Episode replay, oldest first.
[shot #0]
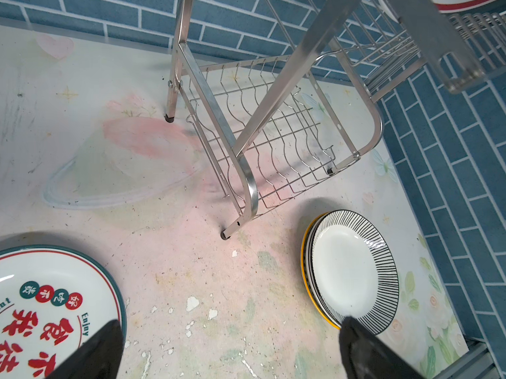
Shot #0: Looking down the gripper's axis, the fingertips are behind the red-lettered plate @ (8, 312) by 10.6 cm.
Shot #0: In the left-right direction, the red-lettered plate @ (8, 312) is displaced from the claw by 25.3 cm to the left.
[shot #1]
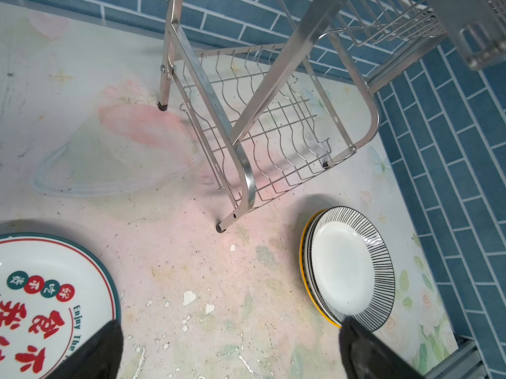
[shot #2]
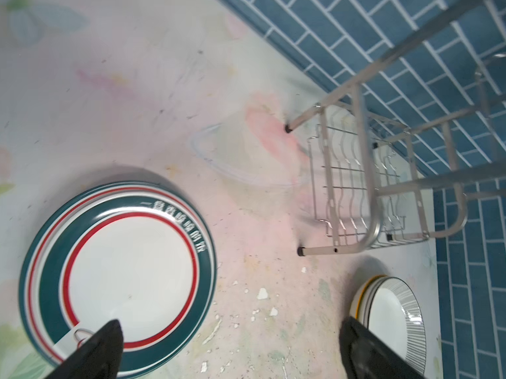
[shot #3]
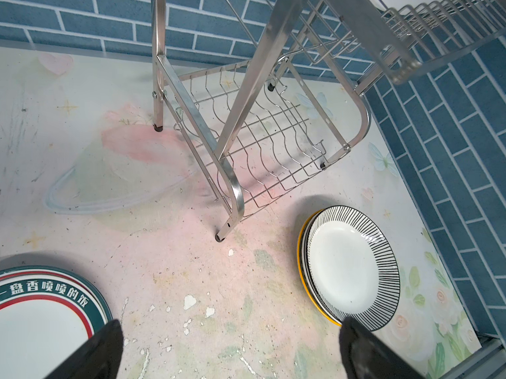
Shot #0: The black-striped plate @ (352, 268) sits 41.8 cm from the gripper's fingertips.
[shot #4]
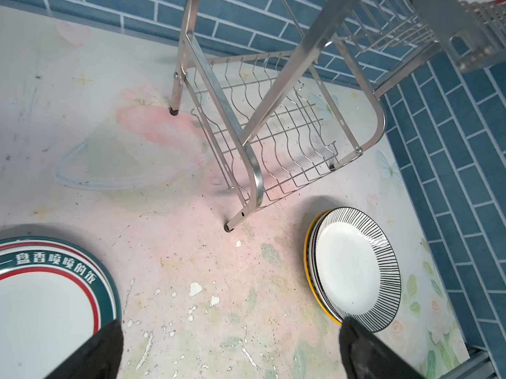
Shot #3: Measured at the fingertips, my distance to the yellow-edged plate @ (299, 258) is 31.3 cm.
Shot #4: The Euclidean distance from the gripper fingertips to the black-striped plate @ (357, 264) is 42.5 cm.
